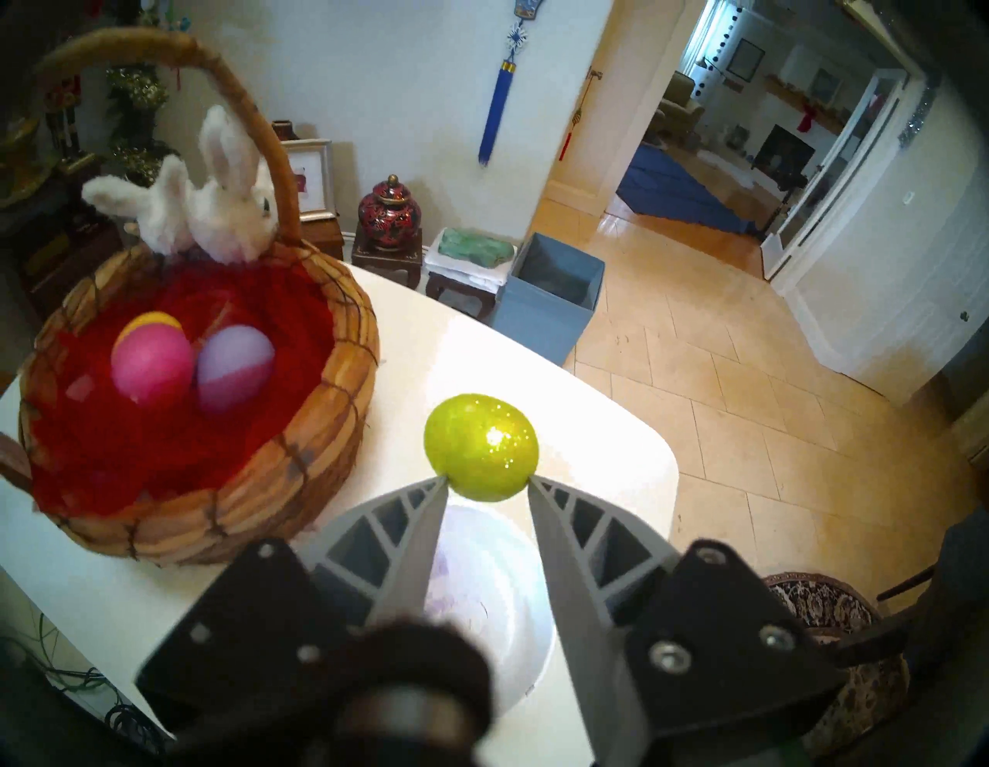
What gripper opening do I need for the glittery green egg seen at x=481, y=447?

About 3.8cm

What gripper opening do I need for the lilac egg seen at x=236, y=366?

About 4.3cm

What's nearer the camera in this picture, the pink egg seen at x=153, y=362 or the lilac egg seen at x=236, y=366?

The pink egg

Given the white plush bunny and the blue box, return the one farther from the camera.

The blue box

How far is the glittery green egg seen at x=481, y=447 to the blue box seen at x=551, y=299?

About 123.7cm

